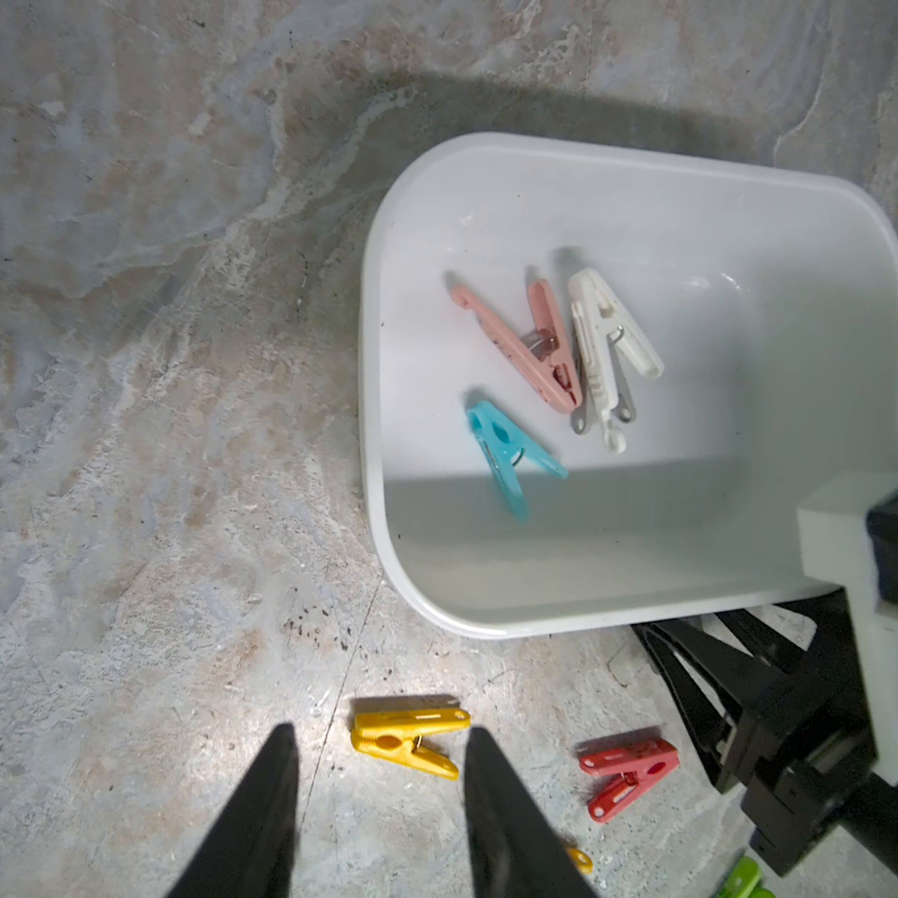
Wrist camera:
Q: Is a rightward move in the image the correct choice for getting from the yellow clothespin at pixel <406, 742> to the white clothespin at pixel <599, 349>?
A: Yes.
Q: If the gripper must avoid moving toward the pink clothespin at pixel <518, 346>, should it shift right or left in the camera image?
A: Left.
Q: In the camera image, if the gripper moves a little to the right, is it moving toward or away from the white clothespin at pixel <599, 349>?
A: Toward.
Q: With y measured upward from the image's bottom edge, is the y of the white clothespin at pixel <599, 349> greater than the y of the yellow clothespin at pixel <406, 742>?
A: Yes.
